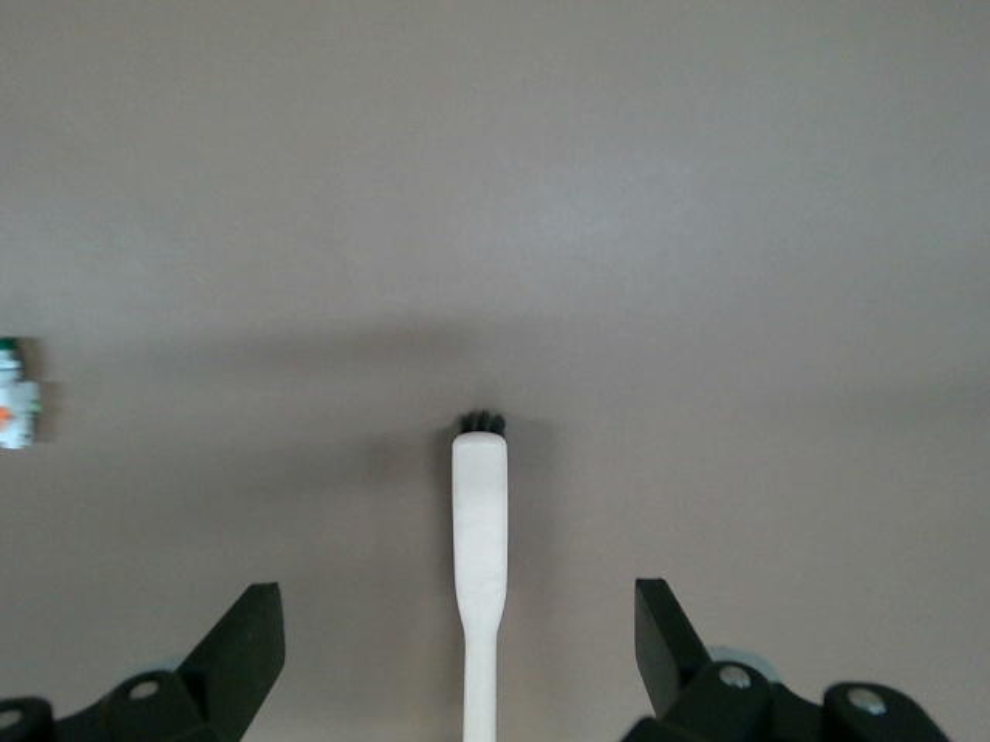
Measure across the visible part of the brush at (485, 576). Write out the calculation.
True size ≈ 3.6 cm
Opposite edges: (455, 576), (506, 576)
Size in pixels = 506 - 455 = 51 px
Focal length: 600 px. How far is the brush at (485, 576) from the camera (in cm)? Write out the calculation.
Depth = focal length × true size / size in pixels = 600 × 3.6 / 51 = 42.4 cm
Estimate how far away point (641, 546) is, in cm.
47.7
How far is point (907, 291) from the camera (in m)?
0.444
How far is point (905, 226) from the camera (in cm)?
43.7
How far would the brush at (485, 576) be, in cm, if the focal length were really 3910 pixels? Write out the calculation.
Depth = focal length × true size / size in pixels = 3910 × 3.6 / 51 = 276.0 cm
